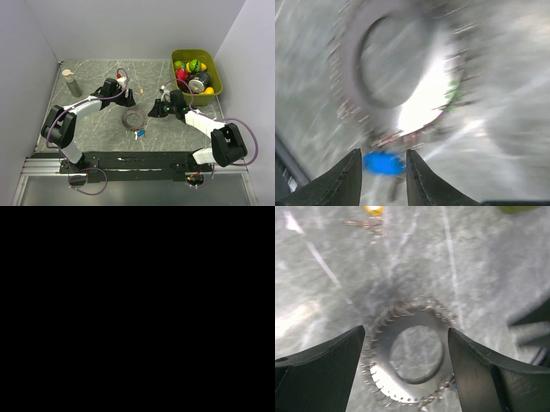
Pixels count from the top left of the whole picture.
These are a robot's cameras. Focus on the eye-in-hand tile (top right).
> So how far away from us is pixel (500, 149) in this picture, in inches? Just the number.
8.0
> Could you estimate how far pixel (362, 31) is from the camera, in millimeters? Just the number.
280
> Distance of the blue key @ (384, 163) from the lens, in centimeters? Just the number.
25.6
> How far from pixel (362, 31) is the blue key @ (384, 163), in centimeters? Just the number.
13.6
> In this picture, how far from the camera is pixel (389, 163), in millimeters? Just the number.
253
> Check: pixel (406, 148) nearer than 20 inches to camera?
Yes.
